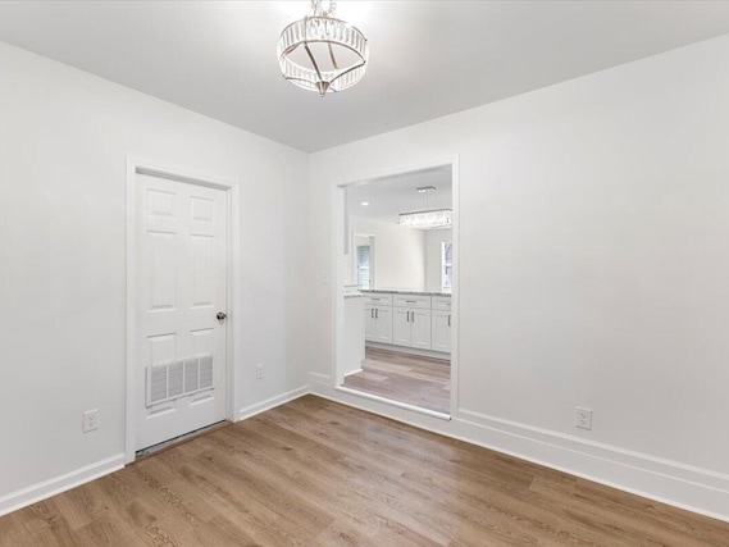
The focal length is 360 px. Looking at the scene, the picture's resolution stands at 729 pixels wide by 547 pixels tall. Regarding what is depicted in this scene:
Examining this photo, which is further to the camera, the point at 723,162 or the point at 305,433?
the point at 305,433

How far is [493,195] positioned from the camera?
9.16ft

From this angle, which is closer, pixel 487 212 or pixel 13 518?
pixel 13 518

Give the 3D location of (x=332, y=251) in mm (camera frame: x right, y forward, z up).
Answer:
(-343, 3751, 226)

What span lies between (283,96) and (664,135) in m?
2.43

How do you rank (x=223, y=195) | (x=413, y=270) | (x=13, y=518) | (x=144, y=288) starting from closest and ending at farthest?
(x=13, y=518), (x=144, y=288), (x=223, y=195), (x=413, y=270)

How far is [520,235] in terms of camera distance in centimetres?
268

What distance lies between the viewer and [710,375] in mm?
2081

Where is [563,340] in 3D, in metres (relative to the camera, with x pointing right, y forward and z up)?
(1.34, 2.51, -0.45)

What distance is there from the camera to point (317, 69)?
5.29 feet

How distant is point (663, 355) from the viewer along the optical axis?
2.20m

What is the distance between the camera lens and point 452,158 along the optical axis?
2965mm

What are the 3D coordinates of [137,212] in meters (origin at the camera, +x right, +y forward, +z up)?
(-1.66, 2.56, 0.45)

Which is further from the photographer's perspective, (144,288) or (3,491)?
(144,288)

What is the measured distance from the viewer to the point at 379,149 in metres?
3.40

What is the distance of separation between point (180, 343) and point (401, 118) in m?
2.58

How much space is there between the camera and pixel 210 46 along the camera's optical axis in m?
2.02

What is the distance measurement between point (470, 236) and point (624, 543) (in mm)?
1979

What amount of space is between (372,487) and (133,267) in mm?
2158

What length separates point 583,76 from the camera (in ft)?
7.95

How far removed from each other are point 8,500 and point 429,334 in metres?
4.80

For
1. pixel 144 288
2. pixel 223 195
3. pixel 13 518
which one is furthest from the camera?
pixel 223 195

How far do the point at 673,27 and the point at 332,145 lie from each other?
2.59 m
